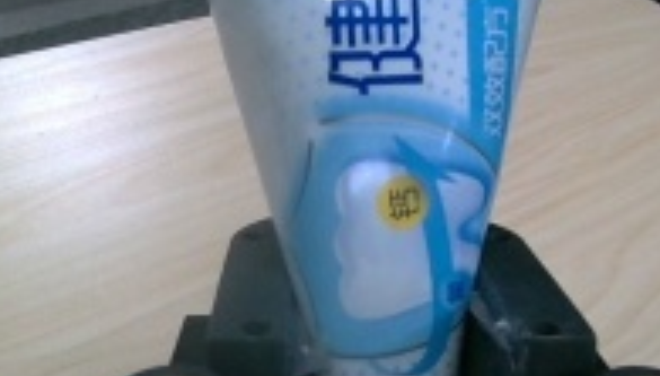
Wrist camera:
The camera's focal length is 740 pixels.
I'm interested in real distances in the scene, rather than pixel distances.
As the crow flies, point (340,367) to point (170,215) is 22 cm.
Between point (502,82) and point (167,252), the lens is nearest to point (502,82).
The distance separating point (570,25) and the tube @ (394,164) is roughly 43 cm.
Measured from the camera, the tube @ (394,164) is 8 cm away.
